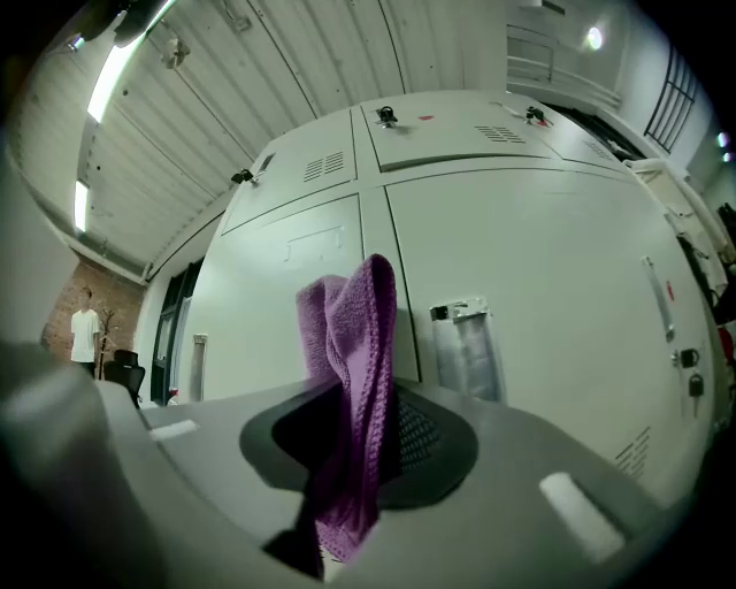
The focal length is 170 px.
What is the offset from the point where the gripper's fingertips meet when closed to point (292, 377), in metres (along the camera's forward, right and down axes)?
(0.021, -0.052, 0.017)

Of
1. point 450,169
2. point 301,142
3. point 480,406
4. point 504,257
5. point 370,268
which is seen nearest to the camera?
point 480,406

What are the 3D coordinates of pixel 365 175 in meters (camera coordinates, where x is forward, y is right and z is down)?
(0.196, 0.000, -0.148)

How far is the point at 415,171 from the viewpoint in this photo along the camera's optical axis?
17.6 cm

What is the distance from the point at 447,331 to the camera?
111 millimetres

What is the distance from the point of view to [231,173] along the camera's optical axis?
1.30m

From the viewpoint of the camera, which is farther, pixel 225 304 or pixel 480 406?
pixel 225 304

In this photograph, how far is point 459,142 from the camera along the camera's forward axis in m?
0.18

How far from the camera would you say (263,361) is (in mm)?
139

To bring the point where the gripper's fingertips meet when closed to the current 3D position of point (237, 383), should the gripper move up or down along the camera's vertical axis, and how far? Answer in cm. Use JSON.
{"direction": "down", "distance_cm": 3.8}

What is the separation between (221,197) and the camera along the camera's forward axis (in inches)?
59.22

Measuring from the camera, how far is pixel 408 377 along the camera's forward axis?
0.11 m

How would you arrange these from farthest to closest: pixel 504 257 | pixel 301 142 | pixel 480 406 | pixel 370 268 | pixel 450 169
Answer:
pixel 301 142
pixel 450 169
pixel 504 257
pixel 370 268
pixel 480 406

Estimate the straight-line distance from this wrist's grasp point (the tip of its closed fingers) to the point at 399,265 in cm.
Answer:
8.8

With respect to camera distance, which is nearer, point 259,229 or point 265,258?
point 265,258

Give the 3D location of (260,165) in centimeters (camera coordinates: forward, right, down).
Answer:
(34.5, -26.7, -32.4)

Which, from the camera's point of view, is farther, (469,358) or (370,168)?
(370,168)

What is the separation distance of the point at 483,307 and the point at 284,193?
294 mm

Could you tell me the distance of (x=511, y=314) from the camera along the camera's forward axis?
0.10 m

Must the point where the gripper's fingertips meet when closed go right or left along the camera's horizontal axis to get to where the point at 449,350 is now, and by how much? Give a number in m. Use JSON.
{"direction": "right", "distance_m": 0.063}

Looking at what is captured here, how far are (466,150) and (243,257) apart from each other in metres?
0.33

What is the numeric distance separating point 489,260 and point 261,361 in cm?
21.4

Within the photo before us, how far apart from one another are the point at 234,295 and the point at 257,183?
0.871ft

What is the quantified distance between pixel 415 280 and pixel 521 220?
0.12 m

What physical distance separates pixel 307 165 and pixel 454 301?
1.023ft

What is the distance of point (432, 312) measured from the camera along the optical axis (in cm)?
11.8

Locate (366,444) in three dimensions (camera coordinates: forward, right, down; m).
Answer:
(0.067, 0.000, 0.073)
